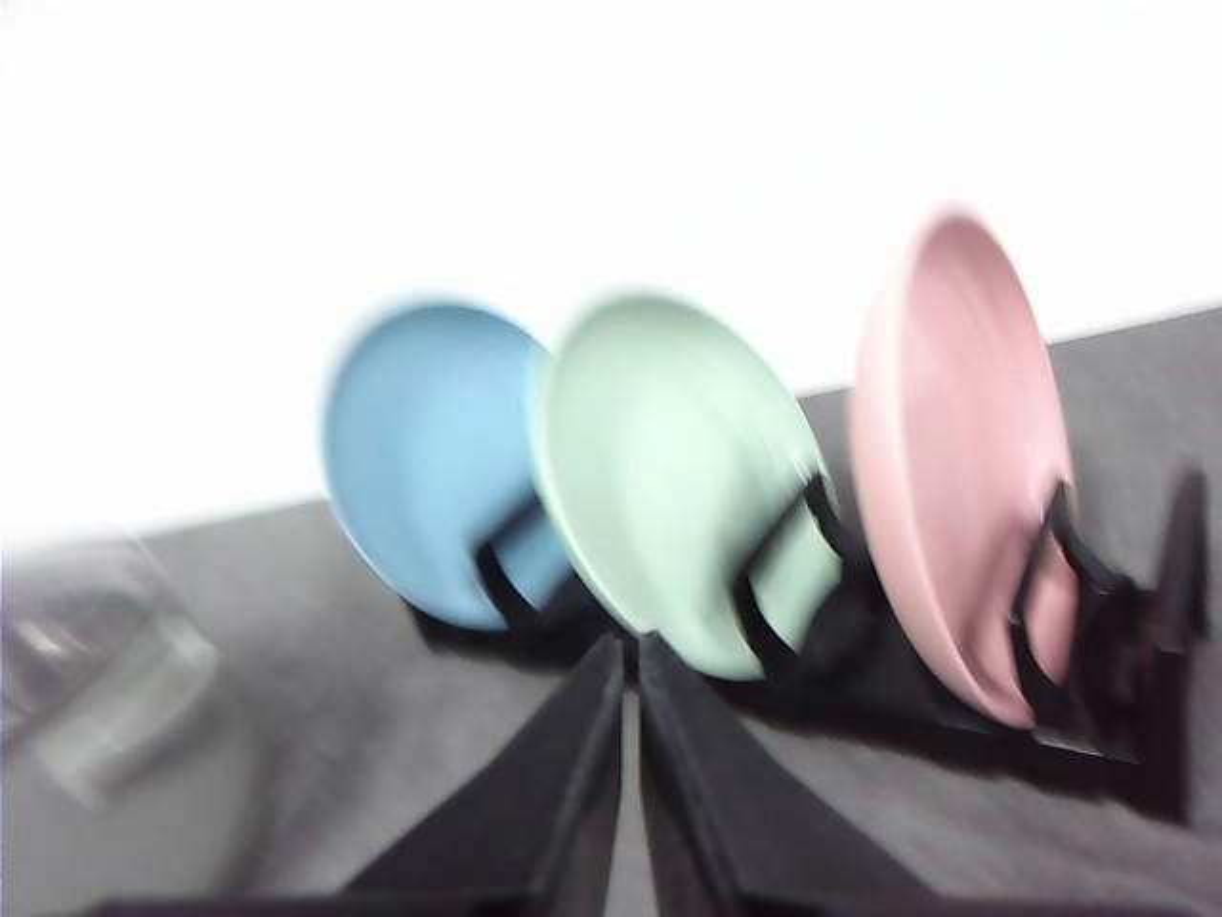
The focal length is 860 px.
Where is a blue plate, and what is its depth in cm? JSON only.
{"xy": [426, 428], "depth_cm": 52.5}
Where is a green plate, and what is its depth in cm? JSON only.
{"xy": [673, 444], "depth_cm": 45.6}
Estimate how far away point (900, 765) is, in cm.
36.0
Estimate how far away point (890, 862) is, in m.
0.07
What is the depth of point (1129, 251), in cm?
65.9
